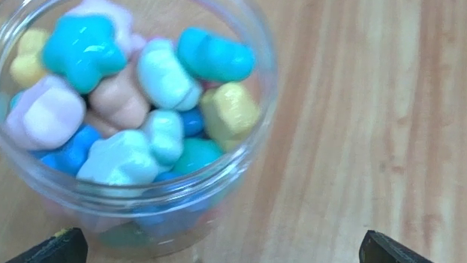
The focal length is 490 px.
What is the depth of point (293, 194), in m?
0.195
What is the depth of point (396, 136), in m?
0.214
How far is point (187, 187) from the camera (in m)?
0.137
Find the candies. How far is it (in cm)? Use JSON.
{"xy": [122, 107], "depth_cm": 14.3}
